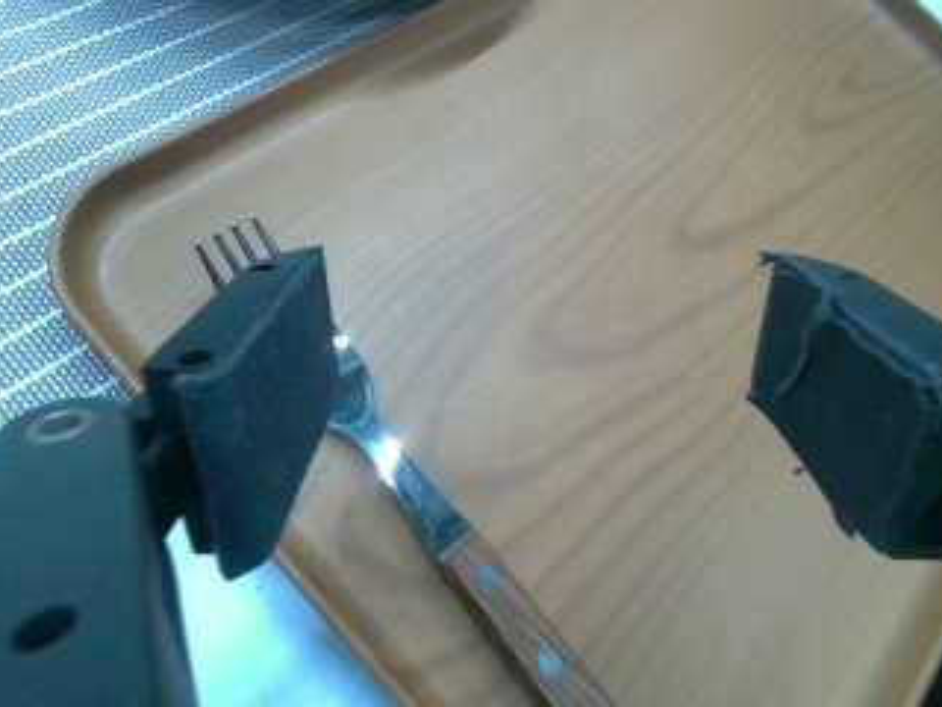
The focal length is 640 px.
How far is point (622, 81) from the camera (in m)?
0.253
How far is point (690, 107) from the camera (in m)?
0.258
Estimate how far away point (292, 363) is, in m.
0.094
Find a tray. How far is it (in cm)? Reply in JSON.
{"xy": [543, 163], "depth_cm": 22.8}
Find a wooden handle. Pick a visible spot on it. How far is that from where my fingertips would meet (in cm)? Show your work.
Where the fingertips would meet: pixel (531, 326), depth ≈ 10.8 cm
Wooden handle: pixel (543, 664), depth ≈ 16.8 cm
Ahead = object depth - fingertip depth = 16.8 - 10.8 = 6.0 cm
Right of the fingertips ≈ 0.6 cm
Down from the fingertips ≈ 8.7 cm
Total distance = sqrt(ahead^2 + right^2 + down^2) = sqrt(6.0^2 + 0.6^2 + 8.7^2) = 10.6 cm
